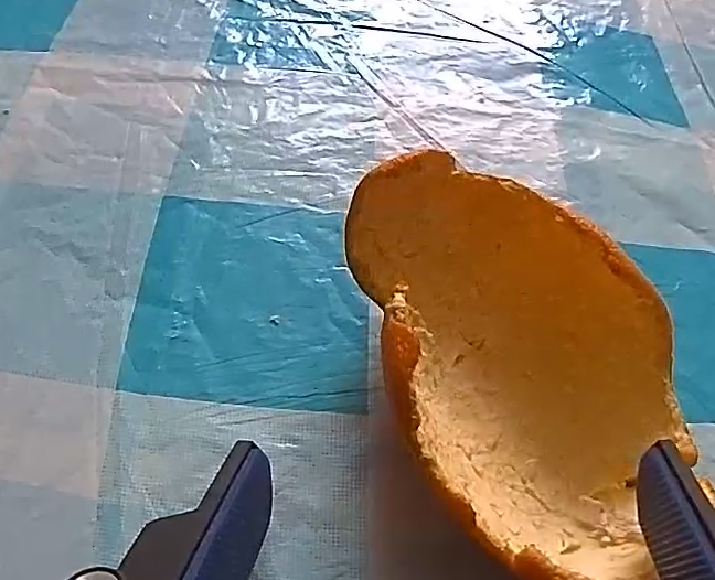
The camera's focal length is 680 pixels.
Can you estimate how far the point at (162, 193) is from the table at (13, 269), in millimeters?
=> About 44 mm, straight-line.
For my depth test, please say which of the orange peel at (520, 390) and the point at (274, 18) is the farther object.
=> The point at (274, 18) is farther.
Tell me the distance between the camera and the table at (13, 269). Measure in millimeters.
=> It's 154 mm away.
